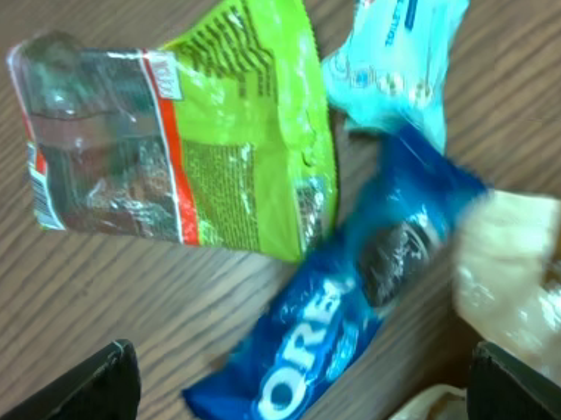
### Would you say the spot at pixel (420, 367) sits under 21 centimetres away from the camera?
no

### depth check: the spot at pixel (39, 87) beyond the spot at pixel (362, 128)?
no

### Looking at this photo, is the spot at pixel (275, 270) farther from the camera than the spot at pixel (86, 174)?
yes

### What distance separates the spot at pixel (86, 174) from the spot at pixel (362, 128) (centimetres)?
14.5

### So how far is the spot at pixel (420, 367) from the spot at pixel (275, 270) (centimetres)?
9.7

### camera to the spot at pixel (114, 21) distance pls
[centimetres]
27.6

### The spot at pixel (166, 215) to the spot at pixel (114, 21), how far (centimetres)?
12.1

### How far away from the viewer does the spot at pixel (166, 215) sit (centimetres)?
25.0

